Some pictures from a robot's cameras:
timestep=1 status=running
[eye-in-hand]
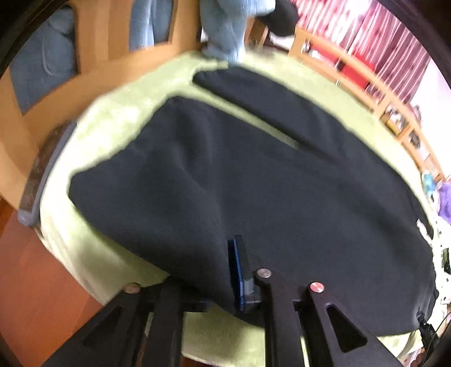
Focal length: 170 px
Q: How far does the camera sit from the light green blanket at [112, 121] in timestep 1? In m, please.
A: 0.166
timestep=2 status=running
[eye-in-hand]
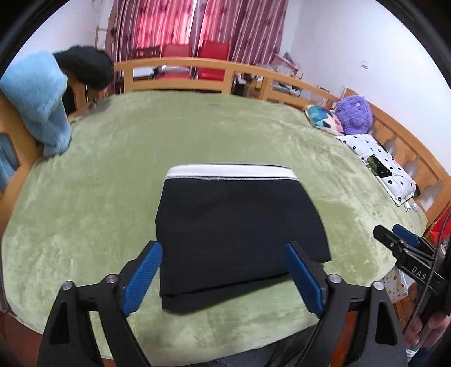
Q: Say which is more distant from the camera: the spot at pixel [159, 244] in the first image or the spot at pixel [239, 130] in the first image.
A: spot at pixel [239, 130] in the first image
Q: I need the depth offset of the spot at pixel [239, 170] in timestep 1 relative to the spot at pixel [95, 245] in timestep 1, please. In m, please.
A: 0.063
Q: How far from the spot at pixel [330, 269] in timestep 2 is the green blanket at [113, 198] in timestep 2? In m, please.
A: 0.511
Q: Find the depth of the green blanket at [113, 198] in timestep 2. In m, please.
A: 0.338
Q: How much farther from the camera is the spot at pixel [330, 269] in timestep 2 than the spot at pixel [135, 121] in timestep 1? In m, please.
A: 0.116
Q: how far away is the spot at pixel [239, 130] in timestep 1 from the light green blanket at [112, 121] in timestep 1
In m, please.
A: 0.158
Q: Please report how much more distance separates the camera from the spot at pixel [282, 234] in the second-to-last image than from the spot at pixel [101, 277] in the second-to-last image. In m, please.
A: 0.050
